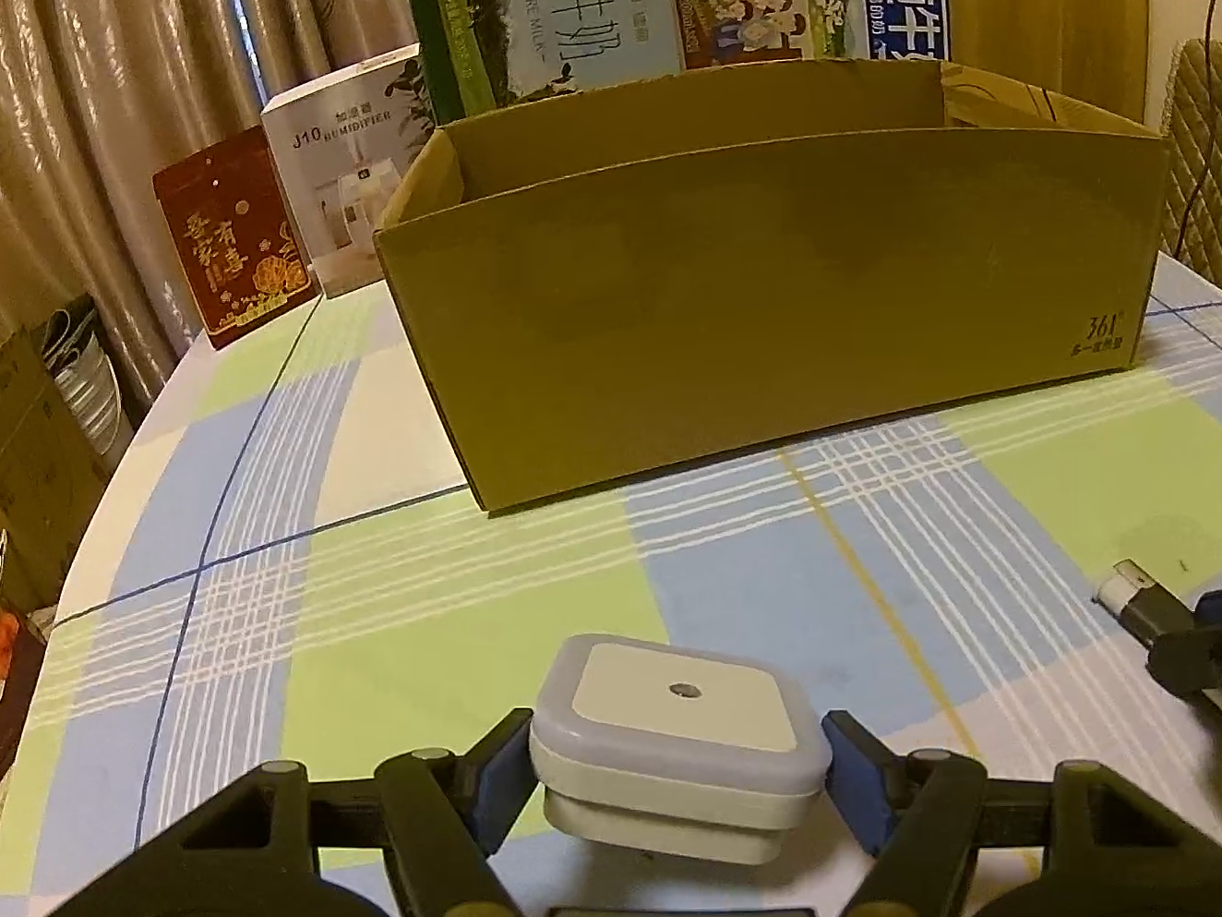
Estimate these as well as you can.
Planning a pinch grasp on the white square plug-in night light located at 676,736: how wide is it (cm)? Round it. 5 cm
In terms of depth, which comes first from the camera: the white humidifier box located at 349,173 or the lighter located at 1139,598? The lighter is in front.
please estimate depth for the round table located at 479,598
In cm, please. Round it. About 25 cm.
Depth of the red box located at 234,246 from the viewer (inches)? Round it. The camera is 17 in from the red box located at 234,246.
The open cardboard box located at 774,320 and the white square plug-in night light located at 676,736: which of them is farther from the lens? The open cardboard box.
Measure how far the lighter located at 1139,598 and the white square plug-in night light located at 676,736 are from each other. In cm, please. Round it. Roughly 17 cm.
